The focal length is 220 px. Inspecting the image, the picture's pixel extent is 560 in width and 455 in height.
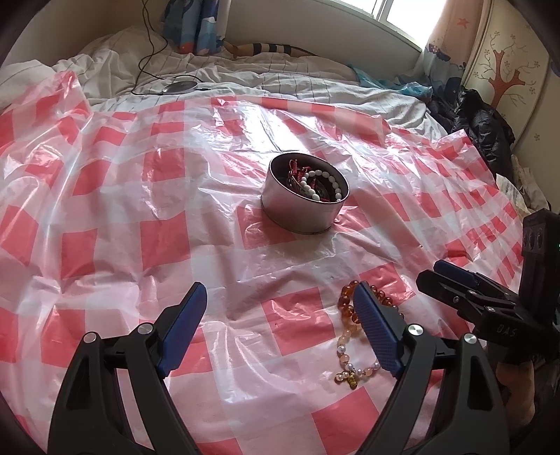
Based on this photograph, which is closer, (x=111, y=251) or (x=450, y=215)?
(x=111, y=251)

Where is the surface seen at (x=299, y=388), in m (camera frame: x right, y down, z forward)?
(0.016, 0.122, 0.131)

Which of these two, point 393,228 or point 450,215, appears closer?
point 393,228

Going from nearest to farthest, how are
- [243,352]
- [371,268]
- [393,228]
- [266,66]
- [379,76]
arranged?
[243,352] → [371,268] → [393,228] → [266,66] → [379,76]

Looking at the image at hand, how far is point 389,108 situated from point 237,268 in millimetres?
820

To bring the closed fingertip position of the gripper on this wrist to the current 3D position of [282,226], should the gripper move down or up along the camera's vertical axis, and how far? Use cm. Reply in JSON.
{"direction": "up", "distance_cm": 3.6}

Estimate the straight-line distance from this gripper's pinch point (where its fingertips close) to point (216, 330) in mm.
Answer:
74

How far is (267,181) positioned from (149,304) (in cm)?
17.5

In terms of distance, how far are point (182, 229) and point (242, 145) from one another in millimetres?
179

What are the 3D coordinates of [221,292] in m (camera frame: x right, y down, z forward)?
(-0.050, 0.057, 0.180)

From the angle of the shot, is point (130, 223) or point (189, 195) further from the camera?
point (189, 195)

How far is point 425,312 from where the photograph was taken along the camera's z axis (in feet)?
0.608

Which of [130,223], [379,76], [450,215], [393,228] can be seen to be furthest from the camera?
[379,76]

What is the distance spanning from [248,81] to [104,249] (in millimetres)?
636

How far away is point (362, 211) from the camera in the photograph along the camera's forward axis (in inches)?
11.05

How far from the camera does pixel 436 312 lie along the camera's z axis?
0.185 meters

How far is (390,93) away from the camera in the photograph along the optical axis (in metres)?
0.713

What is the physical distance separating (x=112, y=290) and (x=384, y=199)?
1.111 ft

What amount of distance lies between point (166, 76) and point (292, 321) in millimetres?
733

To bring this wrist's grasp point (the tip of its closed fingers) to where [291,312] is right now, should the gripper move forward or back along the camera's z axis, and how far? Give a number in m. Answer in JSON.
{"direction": "forward", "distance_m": 0.051}

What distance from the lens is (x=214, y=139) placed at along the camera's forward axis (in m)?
0.310

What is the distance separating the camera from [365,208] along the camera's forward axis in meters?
0.281

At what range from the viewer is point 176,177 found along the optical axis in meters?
0.240

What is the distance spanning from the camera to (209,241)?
8.07 inches

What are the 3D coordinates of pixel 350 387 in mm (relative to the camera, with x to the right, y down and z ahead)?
(60, 134, 136)

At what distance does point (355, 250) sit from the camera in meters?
0.238

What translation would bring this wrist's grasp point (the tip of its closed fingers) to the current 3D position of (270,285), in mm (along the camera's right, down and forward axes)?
(-7, 18, 61)
